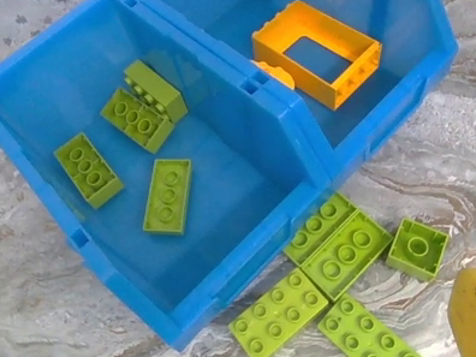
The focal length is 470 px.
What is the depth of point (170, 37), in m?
0.352
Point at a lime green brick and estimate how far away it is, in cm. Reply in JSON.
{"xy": [79, 159], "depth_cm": 41.3}
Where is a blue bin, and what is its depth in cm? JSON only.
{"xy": [269, 152], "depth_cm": 34.8}
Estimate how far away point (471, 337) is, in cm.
8.5
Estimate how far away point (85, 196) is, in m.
0.393
